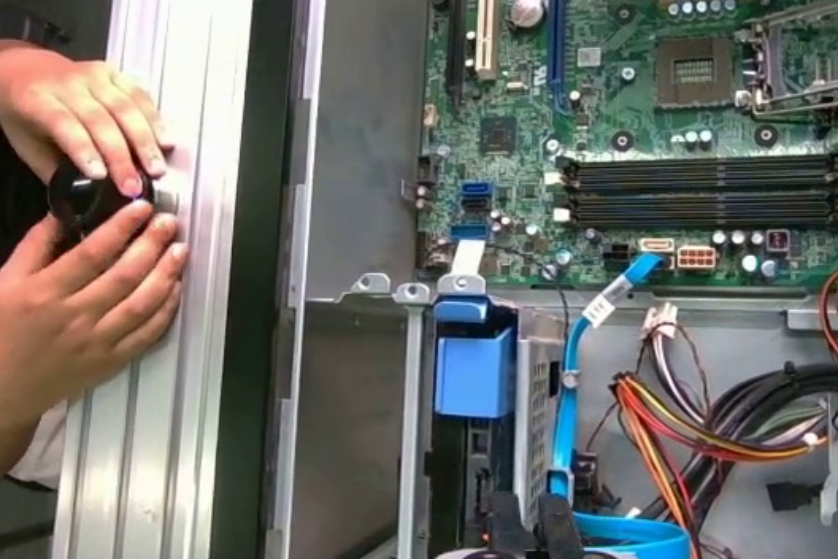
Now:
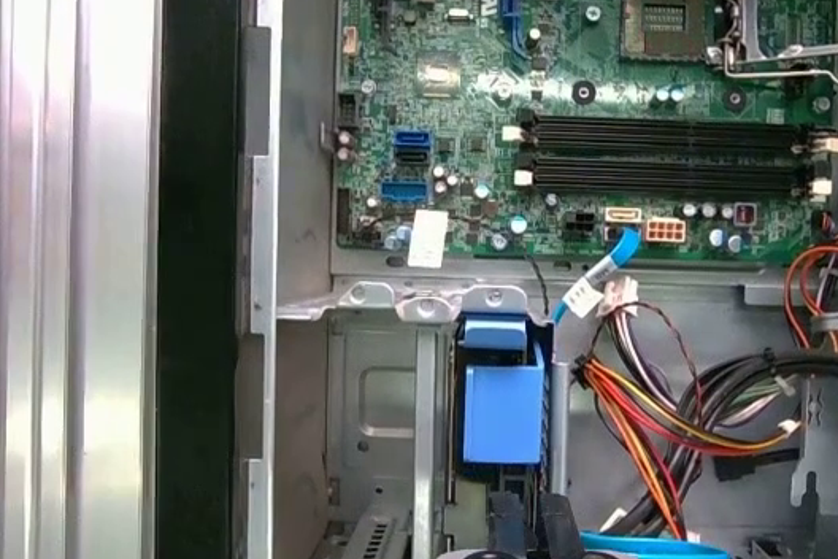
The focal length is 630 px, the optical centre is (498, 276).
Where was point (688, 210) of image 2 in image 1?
[717, 238]
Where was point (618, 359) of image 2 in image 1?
[655, 378]
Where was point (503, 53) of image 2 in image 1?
[552, 114]
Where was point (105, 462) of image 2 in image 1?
hidden
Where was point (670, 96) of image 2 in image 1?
[700, 137]
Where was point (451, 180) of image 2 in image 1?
[504, 220]
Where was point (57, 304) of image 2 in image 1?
[220, 329]
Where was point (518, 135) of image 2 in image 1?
[558, 179]
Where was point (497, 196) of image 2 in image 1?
[547, 233]
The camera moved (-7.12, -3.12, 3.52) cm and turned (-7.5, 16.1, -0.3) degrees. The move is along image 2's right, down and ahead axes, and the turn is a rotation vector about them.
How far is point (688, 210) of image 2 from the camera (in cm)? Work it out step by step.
Match in image 1: (717, 238)
Lens distortion: small
With the camera's turn undone = (717, 238) rotated by (7.5, -16.1, 0.3) degrees = (534, 159)
Shift in x = 534 - 688 = -154 px
Pixels from centre = 534 - 498 = 36 px
Depth = (focal length * move right - pixels from centre * move ahead) / shift = (630 * (-7.12) - 36 * 3.52) / (-154) = (-4485.6 - 126.72) / (-154) = -4612.32 / (-154) = 30.0 cm
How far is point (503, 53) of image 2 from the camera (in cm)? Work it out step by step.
Match in image 1: (552, 114)
Lens distortion: small
With the camera's turn undone = (552, 114) rotated by (7.5, -16.1, 0.3) degrees = (373, 18)
Shift in x = 373 - 503 = -130 px
Pixels from centre = 373 - 498 = -125 px
Depth = (focal length * move right - pixels from centre * move ahead) / shift = (630 * (-7.12) - (-125) * 3.52) / (-130) = (-4485.6 - (-440)) / (-130) = -4045.6 / (-130) = 31.1 cm
